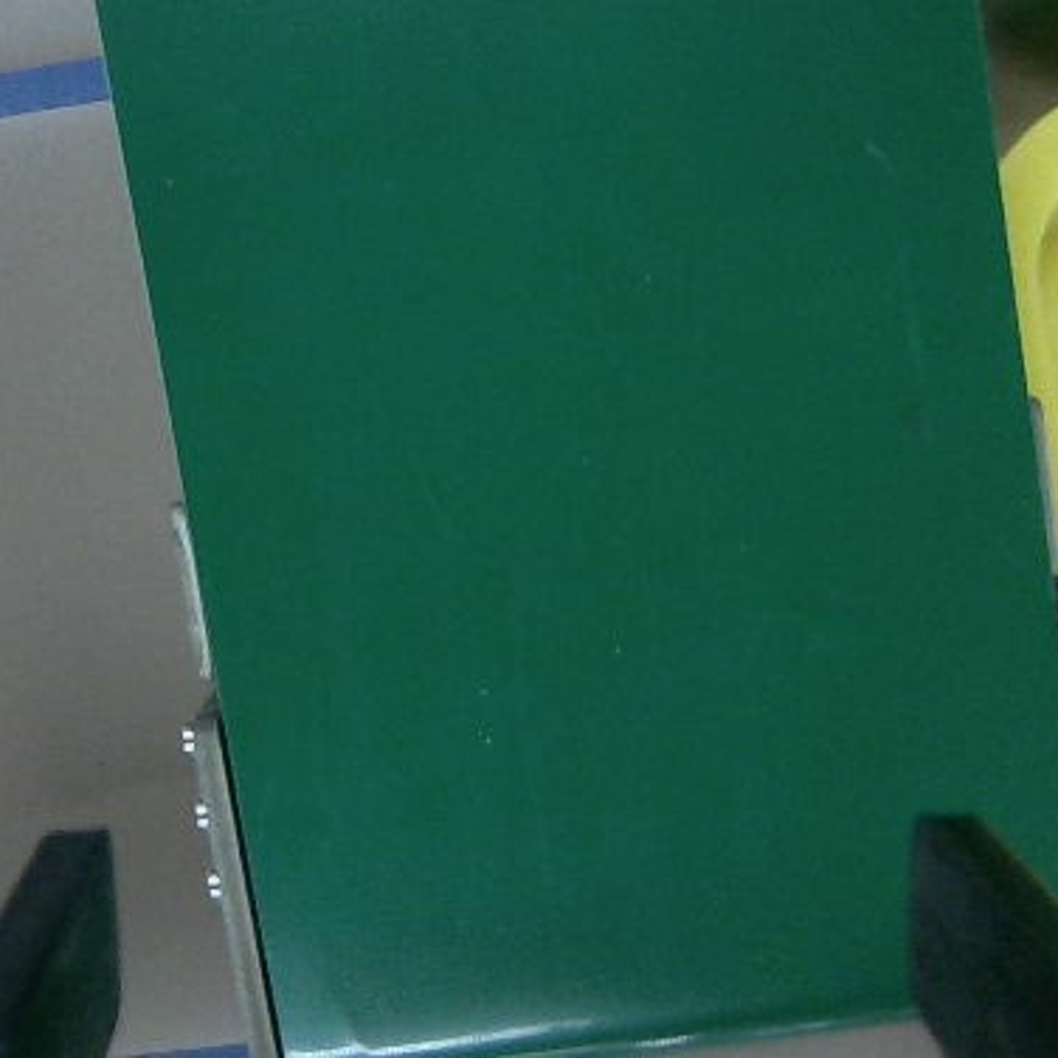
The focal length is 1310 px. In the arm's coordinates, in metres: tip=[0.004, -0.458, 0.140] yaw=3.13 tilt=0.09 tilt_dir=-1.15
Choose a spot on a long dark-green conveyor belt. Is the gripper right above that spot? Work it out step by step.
Long dark-green conveyor belt: pixel (544, 32)
Where the gripper would land: (491, 689)
Gap right in the picture ≈ 0.011 m
Gap up in the picture ≈ 0.116 m
Picture right, in the arm's axes = (cos(yaw), sin(yaw)) = (cos(3.13), sin(3.13)) = (-1.000, 0.012)
Picture up, in the arm's axes = (-sin(yaw), cos(yaw)) = (-0.012, -1.000)
Move = gap right * picture right + gap up * picture up = 0.011 * (-1.000, 0.012) + 0.116 * (-0.012, -1.000) = (-0.012, -0.116) m
Goal = tip + move = (0.004, -0.458) + (-0.012, -0.116) = (-0.008, -0.574) m
Distance to move = sqrt((-0.012)^2 + (-0.116)^2) = 0.117 m
Lined up (within 0.02 m)? 0.117 >= 0.02, so no
